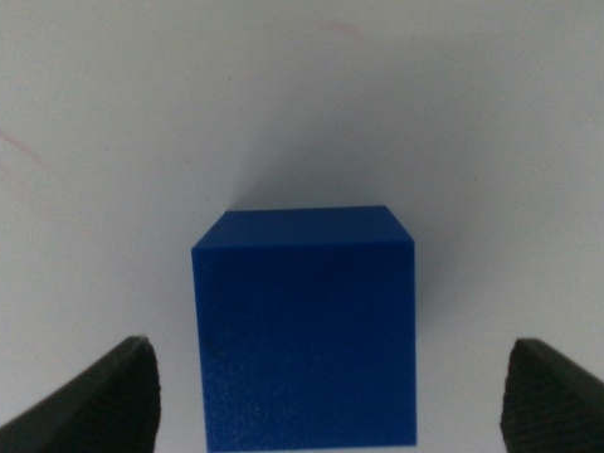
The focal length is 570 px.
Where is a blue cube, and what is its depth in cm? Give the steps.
Location: (303, 329)
Edges: (197, 332), (414, 325)
Apparent size = √((414 − 197)² + (332 − 325)²) = 217 px
Physical size ≈ 5.2 cm
Distance from the camera = focal length × physical size / apparent size = 570 × 5.2 / 217 = 13.7 cm
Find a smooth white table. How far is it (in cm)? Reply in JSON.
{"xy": [53, 151], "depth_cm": 17.5}
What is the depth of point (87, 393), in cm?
9.0
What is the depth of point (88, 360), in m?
0.19
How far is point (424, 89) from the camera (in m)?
0.17
